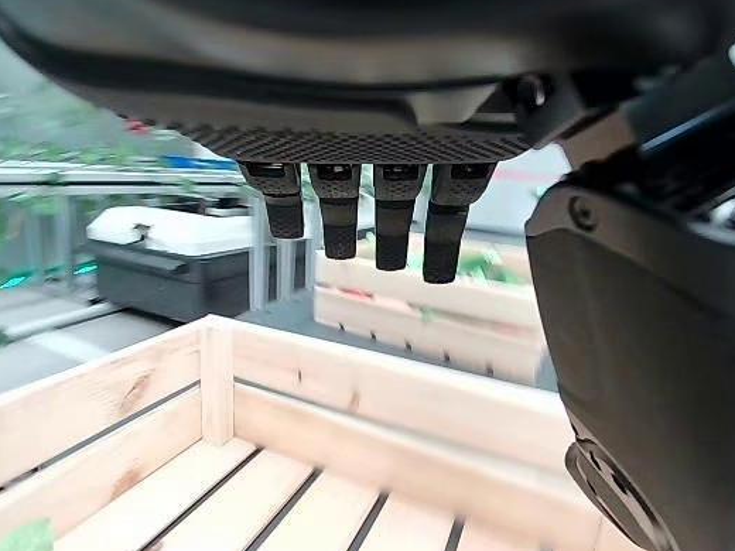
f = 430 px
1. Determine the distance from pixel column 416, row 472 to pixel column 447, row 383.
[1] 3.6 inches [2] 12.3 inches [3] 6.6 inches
1
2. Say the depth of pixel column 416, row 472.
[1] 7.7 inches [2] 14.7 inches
2
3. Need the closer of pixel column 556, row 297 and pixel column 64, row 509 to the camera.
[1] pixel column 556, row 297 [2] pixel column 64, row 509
1
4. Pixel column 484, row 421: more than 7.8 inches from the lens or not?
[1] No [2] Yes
2
